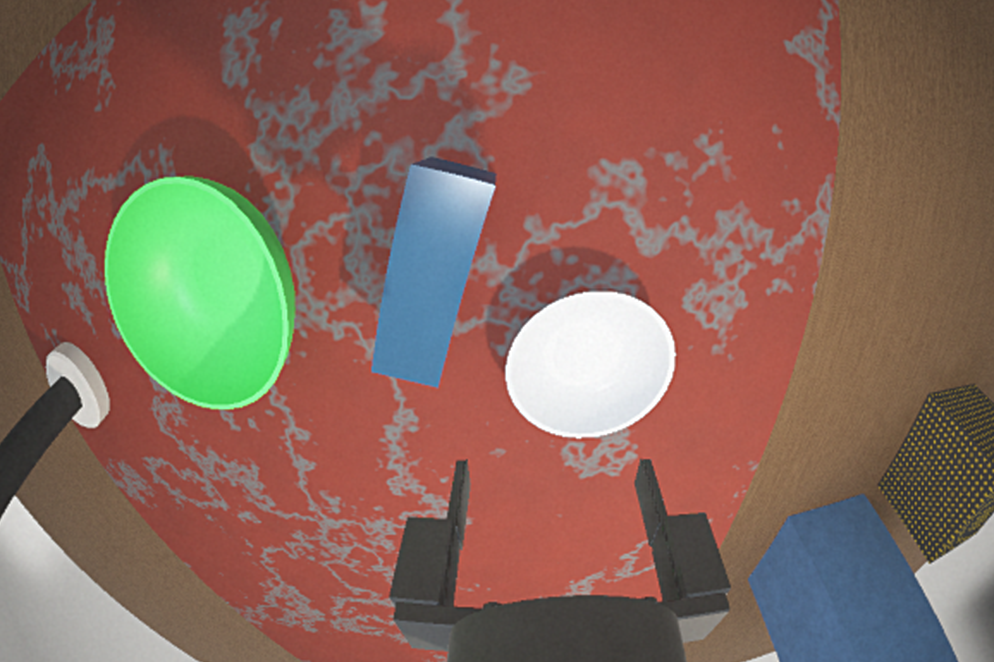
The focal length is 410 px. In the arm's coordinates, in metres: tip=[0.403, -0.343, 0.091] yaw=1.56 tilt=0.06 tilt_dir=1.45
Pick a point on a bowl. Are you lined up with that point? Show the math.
Bowl: at (590, 365)
Going straight down, the gripper lands at: (533, 332)
Gap right in the image ~ 0.037 m
Gap up in the image ~ -0.030 m
Image right, in the arm's axes = (cos(yaw), sin(yaw)) = (cos(1.56), sin(1.56)) = (0.011, 1.000)
Image up, in the arm's axes = (-sin(yaw), cos(yaw)) = (-1.000, 0.011)
Move = gap right * image right + gap up * image up = 0.037 * (0.011, 1.000) + (-0.030) * (-1.000, 0.011) = (0.030, 0.037) m
Goal = tip + move = (0.403, -0.343) + (0.030, 0.037) = (0.433, -0.306) m
Length of the move = sqrt(0.030**2 + 0.037**2) = 0.048 m
Lined up (within 0.02 m)? 0.048 >= 0.02, so no
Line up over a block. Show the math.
Block: at (429, 267)
Going straight down, the gripper lands at: (533, 332)
Gap right in the image ~ -0.049 m
Gap up in the image ~ 0.052 m
Image right, in the arm's axes = (cos(yaw), sin(yaw)) = (cos(1.56), sin(1.56)) = (0.011, 1.000)
Image up, in the arm's axes = (-sin(yaw), cos(yaw)) = (-1.000, 0.011)
Move = gap right * image right + gap up * image up = -0.049 * (0.011, 1.000) + 0.052 * (-1.000, 0.011) = (-0.053, -0.048) m
Goal = tip + move = (0.403, -0.343) + (-0.053, -0.048) = (0.350, -0.391) m
Length of the move = sqrt((-0.053)**2 + (-0.048)**2) = 0.072 m
Lined up to begin with (within 0.02 m)? 0.072 >= 0.02, so no
